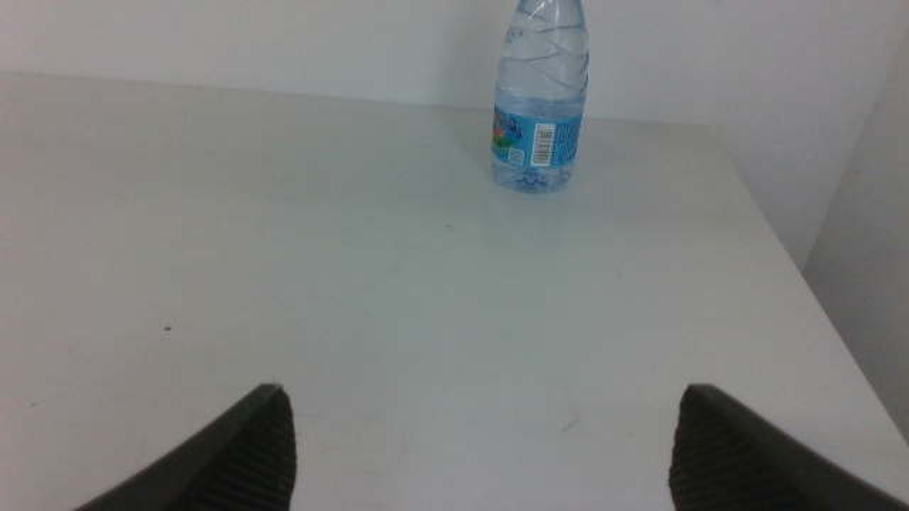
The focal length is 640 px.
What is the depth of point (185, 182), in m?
0.470
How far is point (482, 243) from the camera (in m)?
0.422
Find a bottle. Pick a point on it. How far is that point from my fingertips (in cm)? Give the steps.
Where the fingertips would meet: pixel (485, 431), depth ≈ 11.9 cm
Bottle: pixel (541, 84), depth ≈ 44.1 cm
Ahead = object depth - fingertip depth = 44.1 - 11.9 = 32.2 cm
Right of the fingertips ≈ 5.9 cm
Down from the fingertips ≈ -15.2 cm
Total distance = sqrt(ahead^2 + right^2 + down^2) = sqrt(32.2^2 + 5.9^2 + (-15.2)^2) = 36.1 cm
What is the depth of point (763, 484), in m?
0.087
